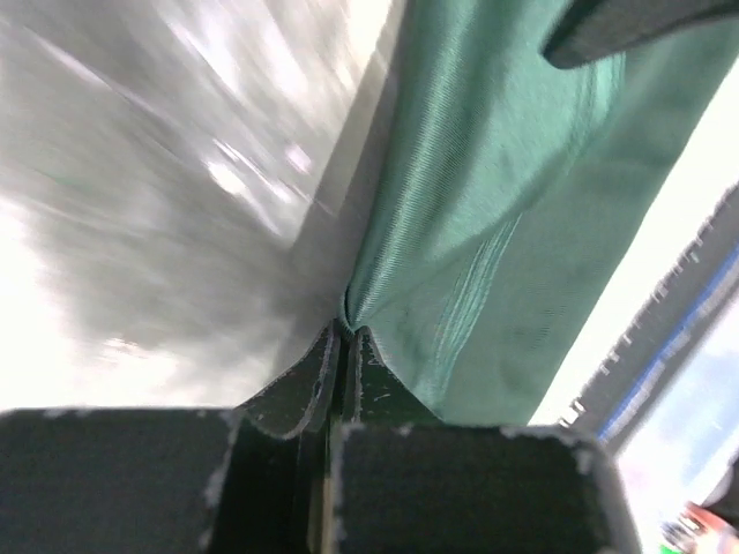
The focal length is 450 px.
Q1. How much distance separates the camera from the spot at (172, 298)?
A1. I'd say 13.1 centimeters.

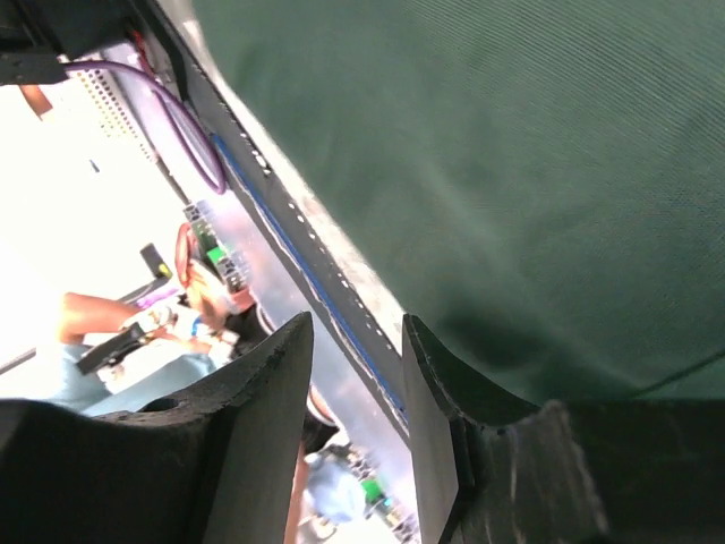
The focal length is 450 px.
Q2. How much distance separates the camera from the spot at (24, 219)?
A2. I'd say 228.9 centimeters.

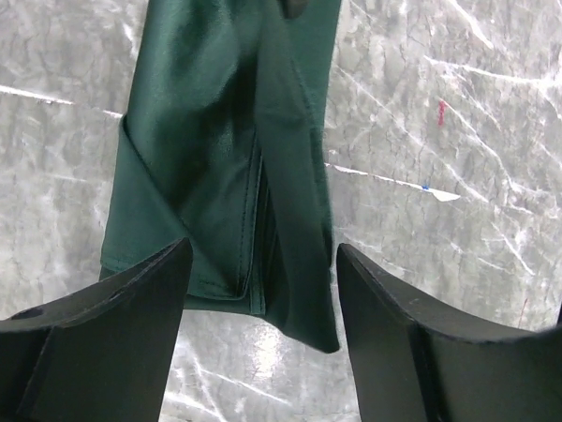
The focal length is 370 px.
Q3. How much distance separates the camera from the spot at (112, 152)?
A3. I'd say 18.3 centimeters.

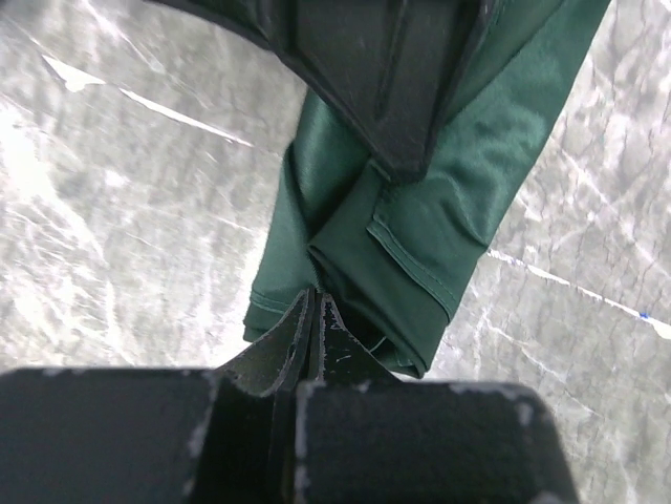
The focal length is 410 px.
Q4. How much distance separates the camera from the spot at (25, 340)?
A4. I'd say 19.4 centimeters.

